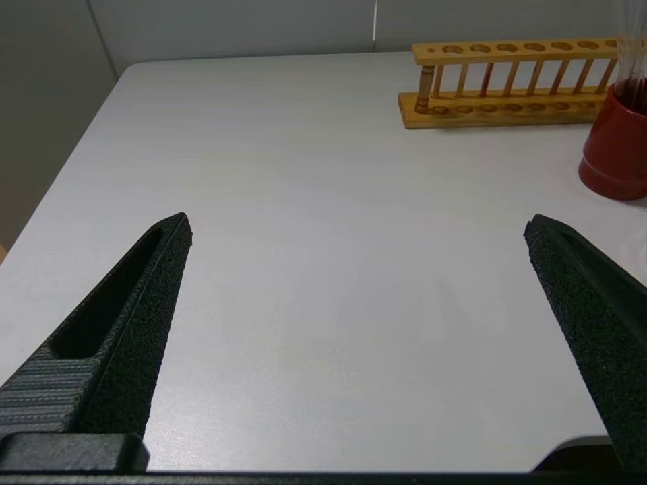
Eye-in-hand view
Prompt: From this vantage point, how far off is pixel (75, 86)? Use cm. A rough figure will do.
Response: 57 cm.

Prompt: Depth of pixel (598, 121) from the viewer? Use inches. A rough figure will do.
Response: 13 in.

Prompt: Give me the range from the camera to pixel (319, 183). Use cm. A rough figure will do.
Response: 37 cm.

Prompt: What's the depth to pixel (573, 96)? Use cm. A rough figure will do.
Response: 43 cm.

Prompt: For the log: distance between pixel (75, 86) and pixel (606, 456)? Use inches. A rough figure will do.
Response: 26 in.

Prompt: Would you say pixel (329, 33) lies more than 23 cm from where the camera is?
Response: Yes.

